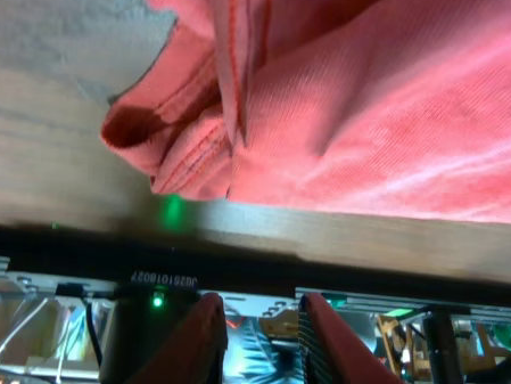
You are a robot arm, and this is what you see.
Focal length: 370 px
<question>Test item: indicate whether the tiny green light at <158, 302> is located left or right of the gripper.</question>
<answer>left</answer>
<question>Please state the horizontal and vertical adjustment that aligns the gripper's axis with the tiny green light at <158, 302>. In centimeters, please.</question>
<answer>left: 7.3; down: 12.0</answer>
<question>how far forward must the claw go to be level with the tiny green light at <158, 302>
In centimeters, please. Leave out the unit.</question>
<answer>12.4</answer>
